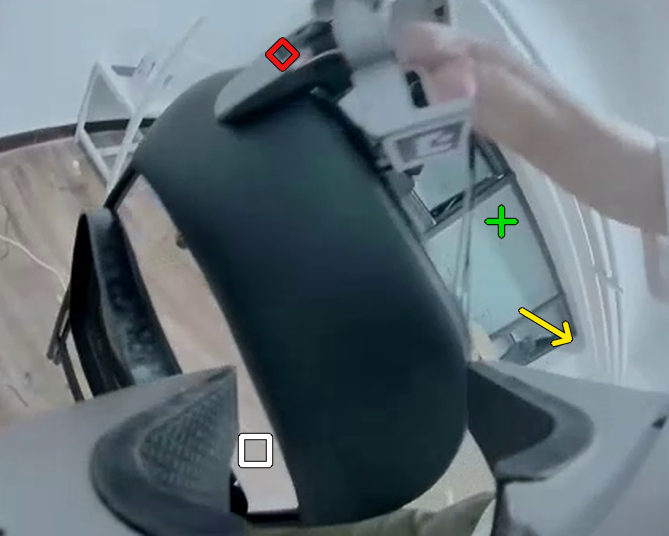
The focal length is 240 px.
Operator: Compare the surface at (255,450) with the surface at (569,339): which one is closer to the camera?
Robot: the surface at (255,450)
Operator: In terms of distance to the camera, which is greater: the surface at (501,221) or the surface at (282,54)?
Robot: the surface at (501,221)
